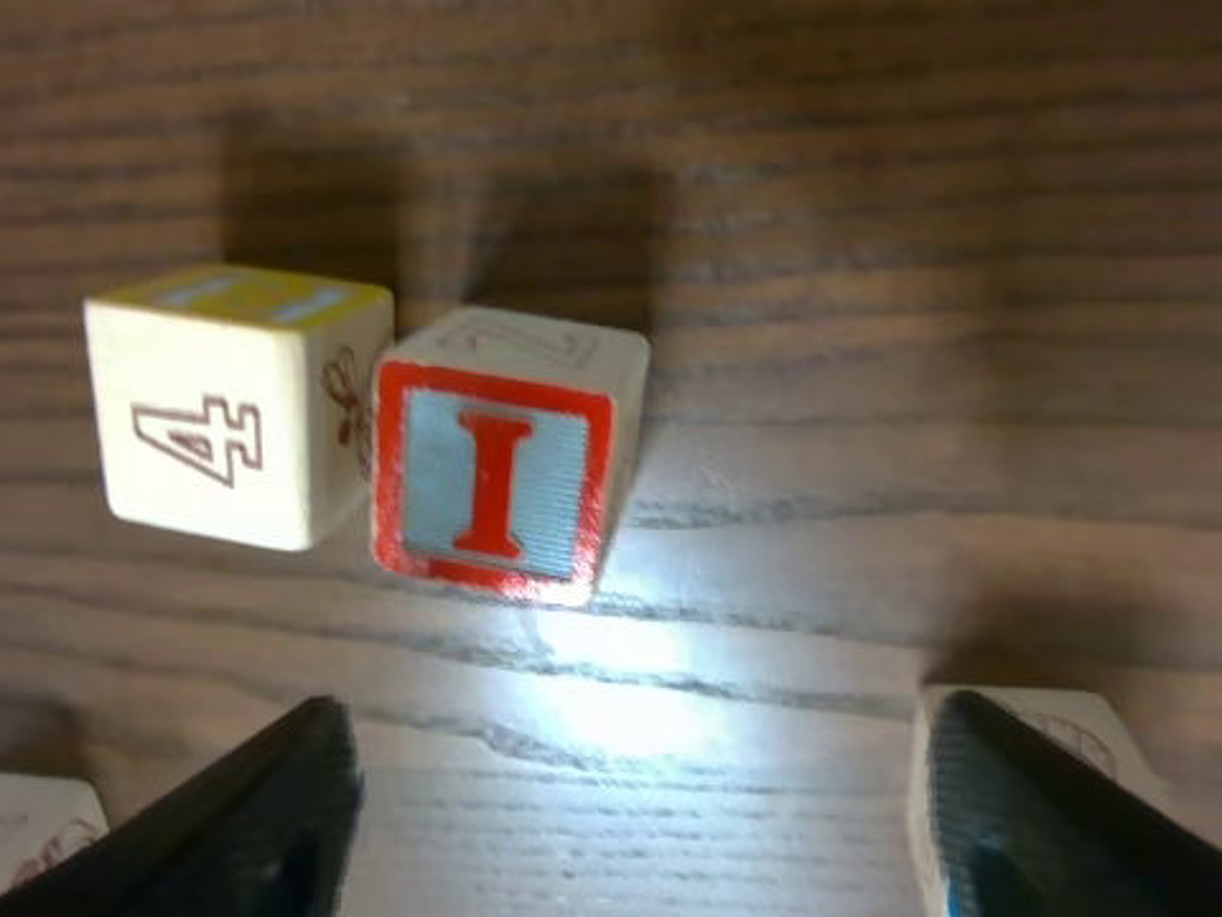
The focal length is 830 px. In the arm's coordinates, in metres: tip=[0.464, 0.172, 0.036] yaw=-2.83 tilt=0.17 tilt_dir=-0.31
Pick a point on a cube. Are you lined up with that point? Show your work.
Cube: pixel (235, 347)
Where the gripper would land: (669, 574)
Gap right in the picture ≈ -0.051 m
Gap up in the picture ≈ 0.043 m
Picture right, in the arm's axes = (cos(yaw), sin(yaw)) = (cos(-2.83), sin(-2.83)) = (-0.952, -0.307)
Picture up, in the arm's axes = (-sin(yaw), cos(yaw)) = (0.307, -0.952)
Move = gap right × picture right + gap up × picture up = -0.051 × (-0.952, -0.307) + 0.043 × (0.307, -0.952) = (0.062, -0.025) m
Target = tip + move = (0.464, 0.172) + (0.062, -0.025) = (0.526, 0.147) m
Distance to move = √(0.062² + (-0.025)²) = 0.067 m
Lined up (within 0.02 m)? 0.067 ≥ 0.02, so no
